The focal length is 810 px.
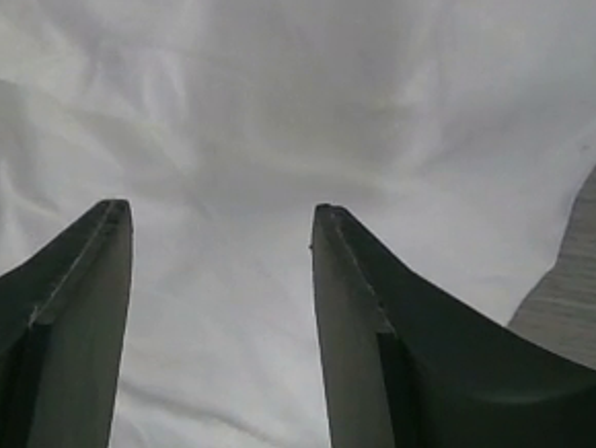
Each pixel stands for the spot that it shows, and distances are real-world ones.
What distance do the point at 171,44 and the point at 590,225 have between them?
0.112 m

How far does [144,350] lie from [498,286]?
3.80 inches

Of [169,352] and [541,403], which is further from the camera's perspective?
[169,352]

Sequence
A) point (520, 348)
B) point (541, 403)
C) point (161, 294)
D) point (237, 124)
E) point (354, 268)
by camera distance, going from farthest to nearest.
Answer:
point (161, 294)
point (237, 124)
point (354, 268)
point (520, 348)
point (541, 403)

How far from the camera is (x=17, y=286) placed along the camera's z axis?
0.099 m

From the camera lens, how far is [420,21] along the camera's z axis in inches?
7.34

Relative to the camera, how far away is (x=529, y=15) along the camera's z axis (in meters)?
0.184

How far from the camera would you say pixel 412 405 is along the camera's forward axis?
73 mm

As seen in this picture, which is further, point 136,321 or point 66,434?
point 136,321

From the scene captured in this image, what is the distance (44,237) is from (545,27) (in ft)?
0.454

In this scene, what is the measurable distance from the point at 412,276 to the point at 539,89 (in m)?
0.100

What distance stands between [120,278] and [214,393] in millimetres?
102

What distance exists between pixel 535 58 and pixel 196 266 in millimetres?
100

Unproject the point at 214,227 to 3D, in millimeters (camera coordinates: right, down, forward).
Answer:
(-22, 1, 211)

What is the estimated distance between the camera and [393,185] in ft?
0.666

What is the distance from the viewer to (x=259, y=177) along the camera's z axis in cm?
20.5

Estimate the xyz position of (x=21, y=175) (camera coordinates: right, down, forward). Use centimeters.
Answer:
(-7.4, -1.3, 21.0)

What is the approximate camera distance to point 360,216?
207 mm

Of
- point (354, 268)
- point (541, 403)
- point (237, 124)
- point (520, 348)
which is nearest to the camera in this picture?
point (541, 403)

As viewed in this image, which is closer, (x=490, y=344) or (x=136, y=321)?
(x=490, y=344)

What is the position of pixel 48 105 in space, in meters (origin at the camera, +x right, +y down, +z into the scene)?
(-0.064, -0.030, 0.202)

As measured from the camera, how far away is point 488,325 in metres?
0.093

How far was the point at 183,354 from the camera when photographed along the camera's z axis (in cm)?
22.7
